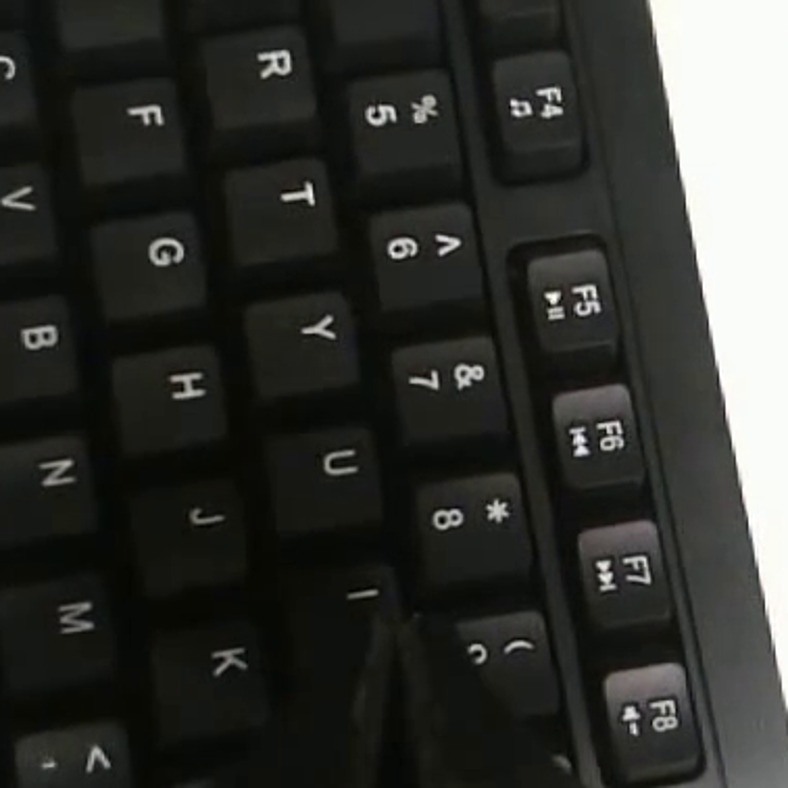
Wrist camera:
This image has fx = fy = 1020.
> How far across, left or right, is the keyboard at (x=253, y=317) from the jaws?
left: 19 mm
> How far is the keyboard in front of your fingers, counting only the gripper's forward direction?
40 mm
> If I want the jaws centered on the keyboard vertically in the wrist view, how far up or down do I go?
up: 42 mm
